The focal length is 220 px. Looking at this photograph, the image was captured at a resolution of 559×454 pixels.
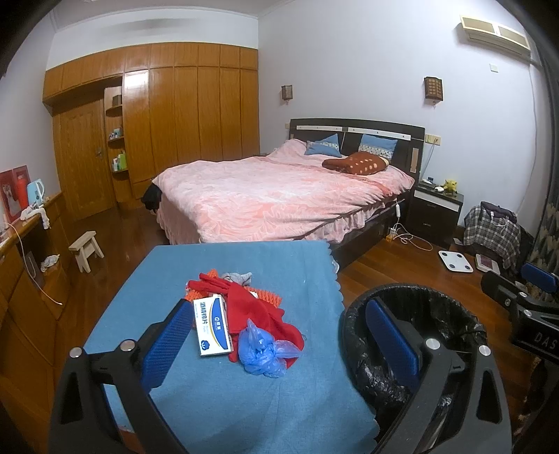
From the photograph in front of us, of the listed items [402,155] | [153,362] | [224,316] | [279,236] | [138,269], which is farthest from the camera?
[402,155]

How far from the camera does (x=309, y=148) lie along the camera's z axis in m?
2.346

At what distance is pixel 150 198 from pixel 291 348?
1859 mm

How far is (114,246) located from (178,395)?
2.088m

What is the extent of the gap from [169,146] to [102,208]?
1531 millimetres

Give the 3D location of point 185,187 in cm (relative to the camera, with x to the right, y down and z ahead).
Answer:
(-57.1, -30.9, 118.7)

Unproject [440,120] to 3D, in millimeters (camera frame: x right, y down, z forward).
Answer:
(1585, -1158, 1414)

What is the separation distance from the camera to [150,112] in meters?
2.222

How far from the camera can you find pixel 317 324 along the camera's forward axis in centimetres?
40.0

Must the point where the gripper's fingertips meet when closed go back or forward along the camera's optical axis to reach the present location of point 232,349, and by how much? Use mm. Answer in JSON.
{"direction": "forward", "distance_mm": 191}

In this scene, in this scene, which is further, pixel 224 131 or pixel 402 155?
pixel 224 131

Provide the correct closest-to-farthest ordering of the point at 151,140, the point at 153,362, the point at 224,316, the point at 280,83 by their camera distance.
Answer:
the point at 153,362 → the point at 224,316 → the point at 151,140 → the point at 280,83

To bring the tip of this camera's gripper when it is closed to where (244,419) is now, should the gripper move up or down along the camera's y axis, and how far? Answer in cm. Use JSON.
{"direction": "down", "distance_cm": 23.2}

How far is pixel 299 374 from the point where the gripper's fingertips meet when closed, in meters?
0.258

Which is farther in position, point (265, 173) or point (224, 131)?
point (224, 131)

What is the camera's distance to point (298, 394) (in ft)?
0.879

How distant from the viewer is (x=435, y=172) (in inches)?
65.48

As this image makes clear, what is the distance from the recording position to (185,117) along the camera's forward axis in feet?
8.547

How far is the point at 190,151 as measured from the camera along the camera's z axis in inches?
114.12

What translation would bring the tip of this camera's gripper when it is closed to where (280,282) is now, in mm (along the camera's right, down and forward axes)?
(1, 76, 392)

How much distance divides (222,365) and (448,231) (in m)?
1.975

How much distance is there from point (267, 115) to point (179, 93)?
1545mm

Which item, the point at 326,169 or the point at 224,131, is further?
the point at 224,131

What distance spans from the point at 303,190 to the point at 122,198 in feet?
9.667

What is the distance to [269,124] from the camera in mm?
3288

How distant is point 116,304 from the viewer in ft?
1.377

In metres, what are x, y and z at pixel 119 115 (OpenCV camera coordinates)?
(-2.317, -1.774, 2.055)
